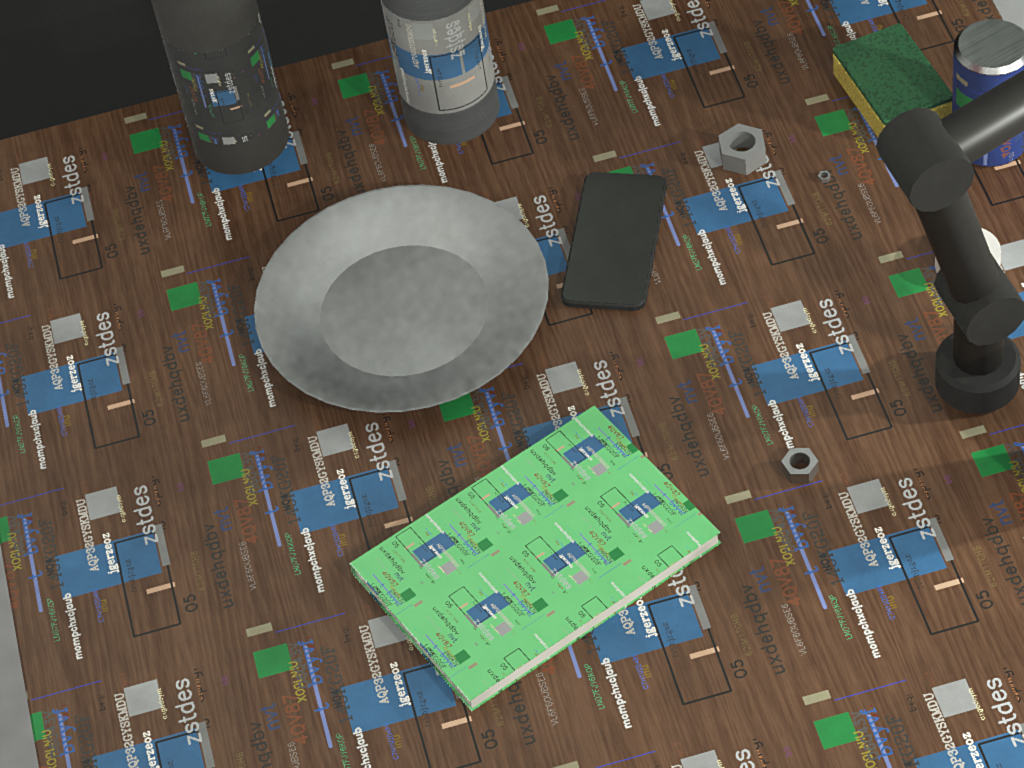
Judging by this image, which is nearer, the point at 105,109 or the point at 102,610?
the point at 102,610

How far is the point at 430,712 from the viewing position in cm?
213.9

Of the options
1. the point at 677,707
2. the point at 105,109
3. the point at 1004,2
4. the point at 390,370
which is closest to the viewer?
the point at 677,707

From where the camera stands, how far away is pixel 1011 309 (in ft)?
7.12

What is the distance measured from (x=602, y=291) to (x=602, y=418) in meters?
0.14

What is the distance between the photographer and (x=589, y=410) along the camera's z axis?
228.5cm

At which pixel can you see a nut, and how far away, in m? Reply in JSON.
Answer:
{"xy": [740, 140], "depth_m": 2.463}

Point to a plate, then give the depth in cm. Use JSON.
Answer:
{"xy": [401, 298], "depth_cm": 239.8}

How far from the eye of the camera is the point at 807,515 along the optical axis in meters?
2.21

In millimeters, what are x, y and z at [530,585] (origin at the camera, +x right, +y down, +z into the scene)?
(15, 158, 2183)

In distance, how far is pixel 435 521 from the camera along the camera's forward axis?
2.23 meters

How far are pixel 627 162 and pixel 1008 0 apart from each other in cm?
126.8

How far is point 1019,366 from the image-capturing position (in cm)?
224.5

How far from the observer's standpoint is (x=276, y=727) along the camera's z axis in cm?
214.6

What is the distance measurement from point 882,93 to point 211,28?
0.59m

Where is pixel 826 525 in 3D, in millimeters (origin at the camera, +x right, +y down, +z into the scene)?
(250, 112, 2207)

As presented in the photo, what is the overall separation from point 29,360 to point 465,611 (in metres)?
0.49

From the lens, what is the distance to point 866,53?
2478 mm

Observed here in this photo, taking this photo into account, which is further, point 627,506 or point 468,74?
point 468,74
